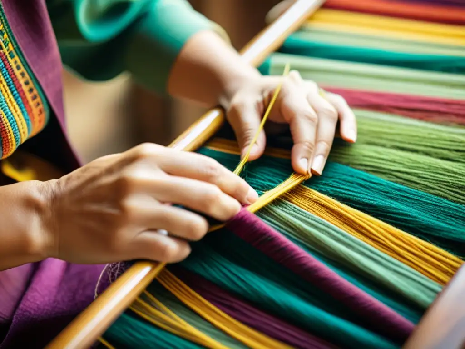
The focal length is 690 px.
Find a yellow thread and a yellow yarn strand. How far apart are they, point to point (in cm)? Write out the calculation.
Yellow thread: pixel (262, 123), depth ≈ 59.9 cm
Yellow yarn strand: pixel (379, 234), depth ≈ 52.6 cm
Offset across the image ≈ 12.5 cm
Depth offset = 59.9 - 52.6 = 7.3 cm
Distance = sqrt(offset across the image^2 + depth offset^2) = sqrt(12.5^2 + 7.3^2) = 14.5 cm
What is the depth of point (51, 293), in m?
0.56
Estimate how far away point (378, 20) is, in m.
0.76
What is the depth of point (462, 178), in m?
0.57
